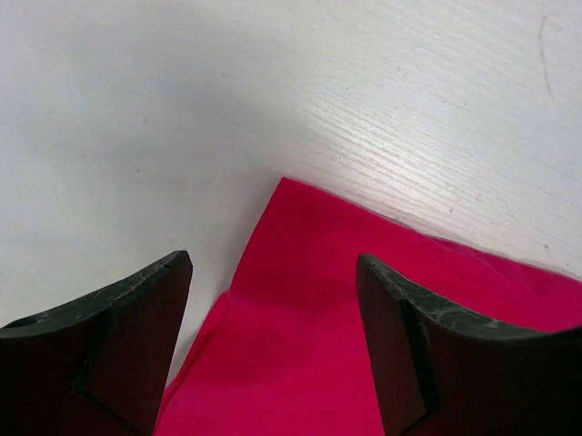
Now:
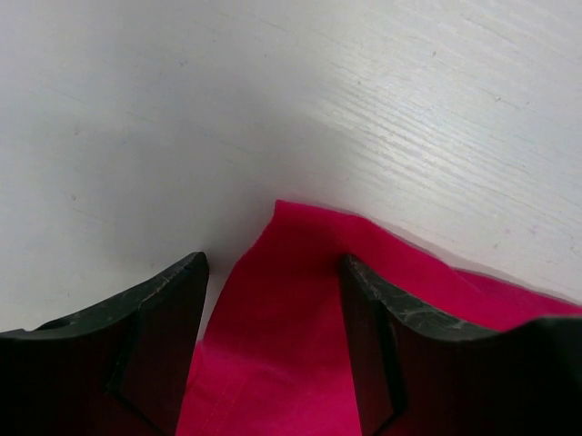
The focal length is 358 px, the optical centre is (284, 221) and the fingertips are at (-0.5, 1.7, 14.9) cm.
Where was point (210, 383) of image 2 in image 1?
[235, 325]
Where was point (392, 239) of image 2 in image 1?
[376, 213]
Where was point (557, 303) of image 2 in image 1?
[501, 258]
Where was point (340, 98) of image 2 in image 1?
[333, 99]
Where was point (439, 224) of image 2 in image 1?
[407, 193]
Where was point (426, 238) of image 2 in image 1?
[398, 204]
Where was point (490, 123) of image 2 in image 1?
[440, 117]
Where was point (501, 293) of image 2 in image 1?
[464, 255]
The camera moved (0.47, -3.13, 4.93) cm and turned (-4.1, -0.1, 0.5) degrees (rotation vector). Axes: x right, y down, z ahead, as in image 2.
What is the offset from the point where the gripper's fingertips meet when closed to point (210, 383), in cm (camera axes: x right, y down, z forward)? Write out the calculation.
Match in image 1: (235, 325)
Lens distortion: small
Without the rotation = (235, 325) rotated by (4.1, 0.1, -0.5) degrees = (237, 298)
Disparity in y = 298 - 383 = -85 px
Pixels from centre = 298 - 221 = 77 px
Depth = (focal length * move down - pixels from centre * move ahead) / disparity = (358 * (-3.13) - 77 * 4.93) / (-85) = (-1120.54 - 379.61) / (-85) = -1500.15 / (-85) = 17.6 cm
Right of the camera = (x - centre x) * depth / focal length = (210 - 284) * 17.6 / 358 = -3.6 cm
Down from the camera = (y - centre y) * depth / focal length = (383 - 221) * 17.6 / 358 = 8.0 cm
From the fingertips = (right, down, depth) - fingertips = (-3.6, 8.0, 17.6) - (-0.5, 1.7, 14.9) = (-3.1, 6.3, 2.7) cm
If I closed now, would that point be between the fingertips? no
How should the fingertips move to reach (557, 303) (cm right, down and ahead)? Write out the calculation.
Match in image 1: (501, 258)
Lens distortion: small
Without the rotation = (501, 258) rotated by (4.1, 0.1, -0.5) degrees = (501, 230)
Disparity in y = 230 - 303 = -73 px
Pixels from centre = 230 - 221 = 9 px
Depth = (focal length * move down - pixels from centre * move ahead) / disparity = (358 * (-3.13) - 9 * 4.93) / (-73) = (-1120.54 - 44.37) / (-73) = -1164.91 / (-73) = 16.0 cm
Right of the camera ~ 12.4 cm
Down from the camera ~ 3.7 cm
From the fingertips = (right, down, depth) - fingertips = (12.4, 3.7, 16.0) - (-0.5, 1.7, 14.9) = (12.9, 2.0, 1.1) cm
If I closed now, would that point be between the fingertips? no
